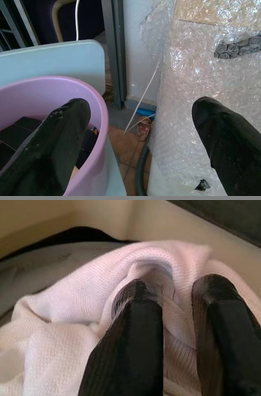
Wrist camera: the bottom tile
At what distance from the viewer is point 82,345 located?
10.2 centimetres

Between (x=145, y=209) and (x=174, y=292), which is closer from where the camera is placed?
(x=174, y=292)

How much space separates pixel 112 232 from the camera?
1.179ft

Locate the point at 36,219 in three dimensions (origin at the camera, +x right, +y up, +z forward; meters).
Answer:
(-0.100, 0.084, 0.318)

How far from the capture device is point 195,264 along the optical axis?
0.099 m

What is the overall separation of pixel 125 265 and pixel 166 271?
16mm

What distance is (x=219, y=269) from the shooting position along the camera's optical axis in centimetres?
10.5

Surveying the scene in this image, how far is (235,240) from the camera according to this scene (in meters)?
0.301

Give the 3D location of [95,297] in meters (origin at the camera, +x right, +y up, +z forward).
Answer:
(-0.013, 0.000, 0.116)

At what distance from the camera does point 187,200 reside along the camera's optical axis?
11.89 inches

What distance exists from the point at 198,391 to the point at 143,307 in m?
0.036

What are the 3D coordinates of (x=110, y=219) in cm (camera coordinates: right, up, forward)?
(-2.3, 9.4, 35.1)

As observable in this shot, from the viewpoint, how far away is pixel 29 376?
0.323 feet

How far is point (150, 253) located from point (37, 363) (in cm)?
5.2

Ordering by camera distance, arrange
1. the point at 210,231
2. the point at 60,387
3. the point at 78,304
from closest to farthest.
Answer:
the point at 60,387, the point at 78,304, the point at 210,231

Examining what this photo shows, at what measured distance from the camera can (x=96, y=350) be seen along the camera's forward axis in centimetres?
7.0

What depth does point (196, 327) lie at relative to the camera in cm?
8.4

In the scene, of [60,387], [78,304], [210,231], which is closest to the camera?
[60,387]

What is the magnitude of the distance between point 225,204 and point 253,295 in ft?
0.678

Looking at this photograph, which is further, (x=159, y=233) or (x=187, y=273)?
(x=159, y=233)

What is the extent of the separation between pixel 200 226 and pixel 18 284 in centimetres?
19.8

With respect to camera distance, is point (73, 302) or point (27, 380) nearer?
point (27, 380)
